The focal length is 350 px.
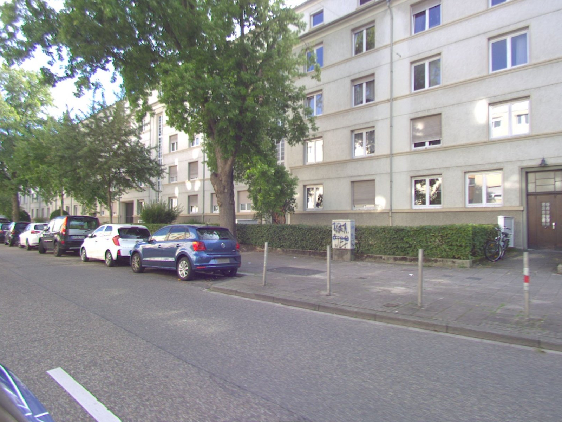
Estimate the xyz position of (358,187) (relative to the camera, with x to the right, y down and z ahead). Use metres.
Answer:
(4.60, -1.34, 20.65)

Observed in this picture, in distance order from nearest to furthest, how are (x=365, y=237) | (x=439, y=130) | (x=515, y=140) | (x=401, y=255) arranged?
(x=401, y=255) → (x=365, y=237) → (x=515, y=140) → (x=439, y=130)

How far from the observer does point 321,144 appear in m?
22.9

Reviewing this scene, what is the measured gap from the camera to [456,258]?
1006 cm

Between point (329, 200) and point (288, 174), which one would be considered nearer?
point (288, 174)

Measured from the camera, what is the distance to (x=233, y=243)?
31.3ft

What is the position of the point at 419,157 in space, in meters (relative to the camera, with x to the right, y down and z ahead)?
(7.23, -2.74, 18.02)

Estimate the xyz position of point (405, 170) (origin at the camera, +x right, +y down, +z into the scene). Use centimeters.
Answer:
(666, -211, 1848)

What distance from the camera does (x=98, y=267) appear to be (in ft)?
39.5

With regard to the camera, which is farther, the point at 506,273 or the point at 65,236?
the point at 65,236

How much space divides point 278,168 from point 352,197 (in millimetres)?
6779

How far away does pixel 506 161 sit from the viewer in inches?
603

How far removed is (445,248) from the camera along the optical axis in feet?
33.3

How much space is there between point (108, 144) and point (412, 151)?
18.2m

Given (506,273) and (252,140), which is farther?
(252,140)

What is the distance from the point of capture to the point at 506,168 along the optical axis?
1534 centimetres

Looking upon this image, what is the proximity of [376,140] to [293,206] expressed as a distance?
23.4 ft

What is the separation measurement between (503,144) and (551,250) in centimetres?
480

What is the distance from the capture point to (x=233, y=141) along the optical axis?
541 inches

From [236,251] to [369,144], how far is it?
13.7m

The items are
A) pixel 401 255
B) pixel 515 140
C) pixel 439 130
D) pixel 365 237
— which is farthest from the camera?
pixel 439 130

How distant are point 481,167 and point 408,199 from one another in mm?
3713

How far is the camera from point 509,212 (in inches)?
597
